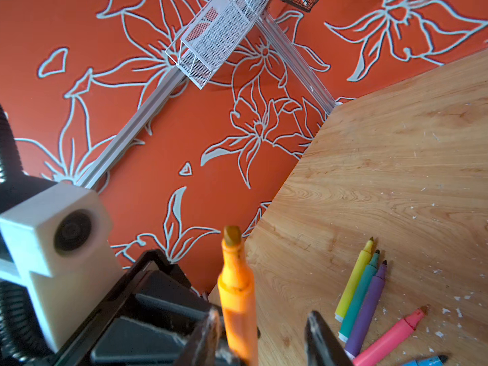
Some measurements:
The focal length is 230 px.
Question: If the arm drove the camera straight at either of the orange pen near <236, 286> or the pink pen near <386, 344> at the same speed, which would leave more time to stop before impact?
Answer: the pink pen

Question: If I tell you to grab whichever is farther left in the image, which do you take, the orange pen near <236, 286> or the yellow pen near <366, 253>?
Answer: the orange pen

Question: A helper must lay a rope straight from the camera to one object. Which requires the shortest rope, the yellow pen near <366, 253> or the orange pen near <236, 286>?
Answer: the orange pen

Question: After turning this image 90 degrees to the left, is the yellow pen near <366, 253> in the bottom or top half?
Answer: top

